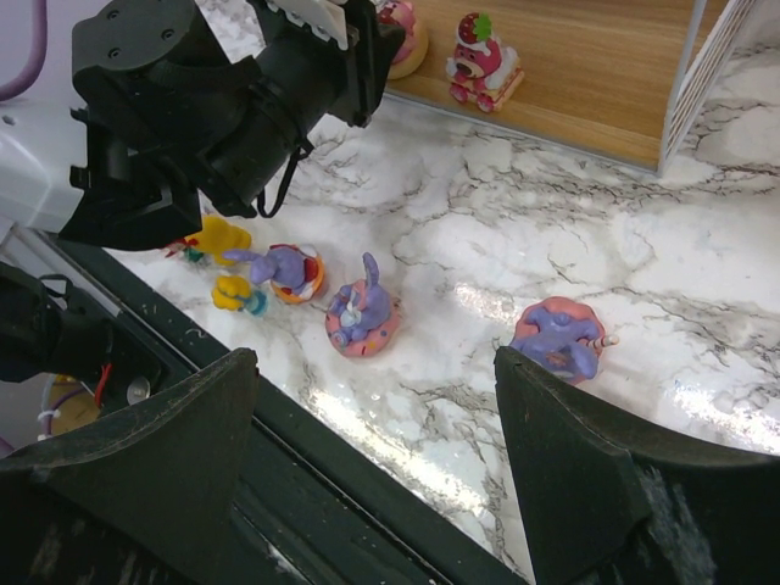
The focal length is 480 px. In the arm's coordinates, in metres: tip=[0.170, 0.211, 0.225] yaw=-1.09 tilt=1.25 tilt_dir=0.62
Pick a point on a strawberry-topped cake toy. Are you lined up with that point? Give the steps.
Strawberry-topped cake toy: pixel (485, 73)
Spot straight below the gripper: (504, 417)
Error right in the image: about 0.019 m (measured parallel to the ground, though from here the point appears left of the landing spot)
Error up in the image: about 0.245 m
Image right, in the arm's axes = (cos(yaw), sin(yaw)) = (cos(-1.09), sin(-1.09)) = (0.462, -0.887)
Image up, in the arm's axes = (-sin(yaw), cos(yaw)) = (0.887, 0.462)
Move = error right * image right + error up * image up = 0.019 * (0.462, -0.887) + 0.245 * (0.887, 0.462) = (0.226, 0.096) m
Target = tip + move = (0.170, 0.211) + (0.226, 0.096) = (0.396, 0.307) m
Length of the move = sqrt(0.226^2 + 0.096^2) = 0.246 m
Lined up (within 0.02 m)? 0.246 >= 0.02, so no
